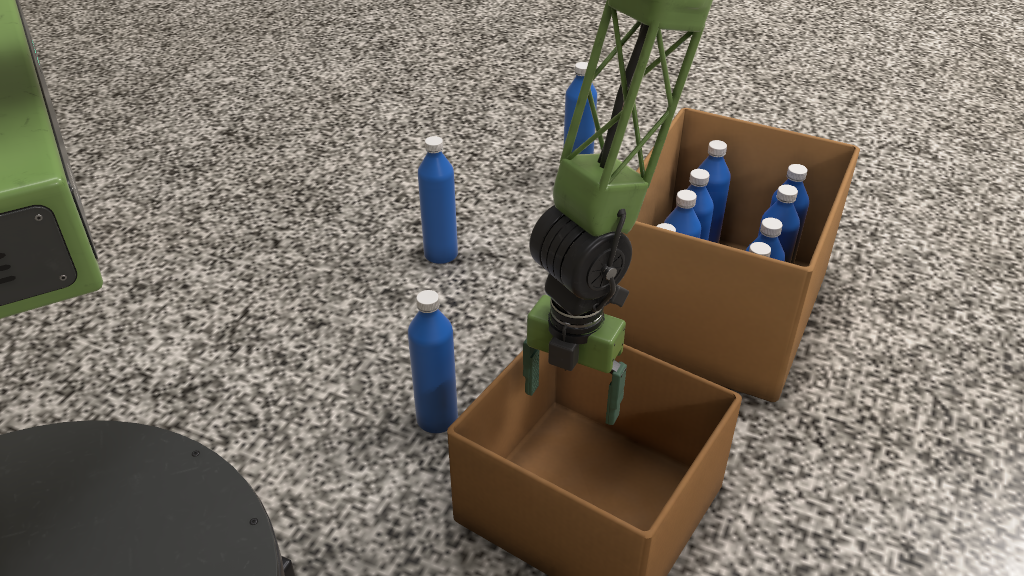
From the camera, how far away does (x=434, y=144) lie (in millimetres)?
1510

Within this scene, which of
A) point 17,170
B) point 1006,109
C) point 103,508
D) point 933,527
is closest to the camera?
point 17,170

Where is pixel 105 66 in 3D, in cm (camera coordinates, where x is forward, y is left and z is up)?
(226.2, 100.7, 54.9)

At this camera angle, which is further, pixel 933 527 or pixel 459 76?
pixel 459 76

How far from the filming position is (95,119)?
6.755ft

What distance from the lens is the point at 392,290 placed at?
159.5cm

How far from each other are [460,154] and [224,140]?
520mm

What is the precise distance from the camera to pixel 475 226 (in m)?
1.741

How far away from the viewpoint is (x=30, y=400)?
1396 millimetres

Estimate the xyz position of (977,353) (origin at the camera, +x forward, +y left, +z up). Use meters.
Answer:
(1.471, -0.750, -0.106)

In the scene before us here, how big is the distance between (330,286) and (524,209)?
0.416 metres

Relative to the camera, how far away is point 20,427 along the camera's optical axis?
1354 millimetres

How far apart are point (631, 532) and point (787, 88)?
4.844 ft

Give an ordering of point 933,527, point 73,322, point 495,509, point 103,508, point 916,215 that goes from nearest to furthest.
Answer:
point 103,508, point 495,509, point 933,527, point 73,322, point 916,215

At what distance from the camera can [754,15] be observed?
2490mm

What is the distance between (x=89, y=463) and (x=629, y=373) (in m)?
0.672

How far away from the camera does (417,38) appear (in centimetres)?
238.2

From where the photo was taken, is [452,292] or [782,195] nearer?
[782,195]

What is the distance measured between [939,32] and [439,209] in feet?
5.235

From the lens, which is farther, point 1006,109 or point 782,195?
point 1006,109

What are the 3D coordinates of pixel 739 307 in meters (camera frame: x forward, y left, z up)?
(1.308, -0.326, -0.028)

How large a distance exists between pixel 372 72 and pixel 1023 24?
1.731 meters

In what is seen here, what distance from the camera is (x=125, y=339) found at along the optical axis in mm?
1500
